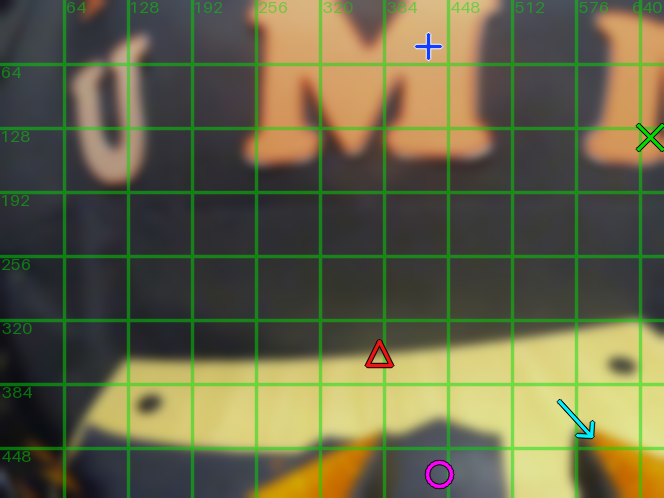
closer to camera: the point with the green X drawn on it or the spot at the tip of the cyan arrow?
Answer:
spot at the tip of the cyan arrow
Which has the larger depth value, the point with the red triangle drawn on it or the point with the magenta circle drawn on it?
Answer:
point with the red triangle drawn on it
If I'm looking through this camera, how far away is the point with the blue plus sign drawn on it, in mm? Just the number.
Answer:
446
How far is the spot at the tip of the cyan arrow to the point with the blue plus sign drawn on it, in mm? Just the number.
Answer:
518
